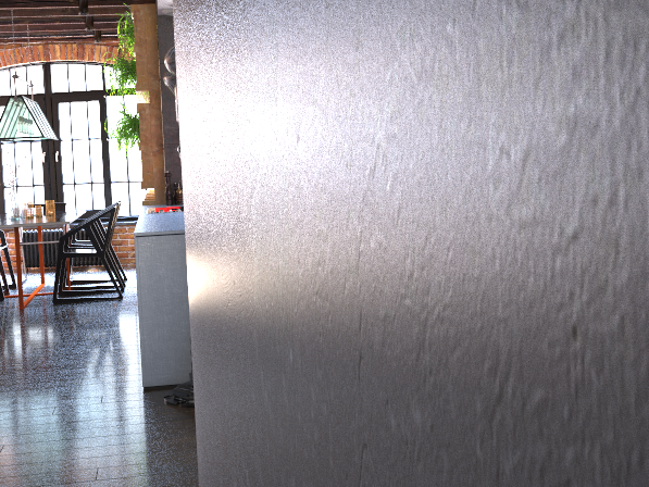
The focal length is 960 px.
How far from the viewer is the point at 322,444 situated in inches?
19.4

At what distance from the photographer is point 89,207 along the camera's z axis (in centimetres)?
4738

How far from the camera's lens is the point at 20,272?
8.24 metres

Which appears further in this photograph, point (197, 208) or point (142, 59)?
point (142, 59)

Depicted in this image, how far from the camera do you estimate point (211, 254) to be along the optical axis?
1482 millimetres

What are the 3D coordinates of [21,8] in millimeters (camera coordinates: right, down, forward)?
(-2667, -2068, 8352)

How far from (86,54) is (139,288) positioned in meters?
6.57

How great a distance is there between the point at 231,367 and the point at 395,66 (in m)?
0.91

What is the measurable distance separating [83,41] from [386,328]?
11290mm

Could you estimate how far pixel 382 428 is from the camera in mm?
350

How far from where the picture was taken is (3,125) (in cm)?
849

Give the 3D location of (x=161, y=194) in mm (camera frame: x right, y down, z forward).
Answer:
(-1385, -421, 8162)

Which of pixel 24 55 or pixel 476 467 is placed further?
pixel 24 55

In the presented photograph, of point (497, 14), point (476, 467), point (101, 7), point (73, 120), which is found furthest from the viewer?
point (73, 120)

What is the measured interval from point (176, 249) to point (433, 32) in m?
4.96

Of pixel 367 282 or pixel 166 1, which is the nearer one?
pixel 367 282

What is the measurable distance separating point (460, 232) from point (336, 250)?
0.18 metres

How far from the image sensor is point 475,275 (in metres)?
0.23

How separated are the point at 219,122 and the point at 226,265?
17 centimetres

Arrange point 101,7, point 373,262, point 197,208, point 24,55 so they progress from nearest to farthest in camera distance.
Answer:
point 373,262 → point 197,208 → point 101,7 → point 24,55

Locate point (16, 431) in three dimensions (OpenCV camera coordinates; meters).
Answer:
(-1.43, 0.87, 4.50)

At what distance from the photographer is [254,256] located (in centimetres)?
79

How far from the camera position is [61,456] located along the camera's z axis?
4088 mm
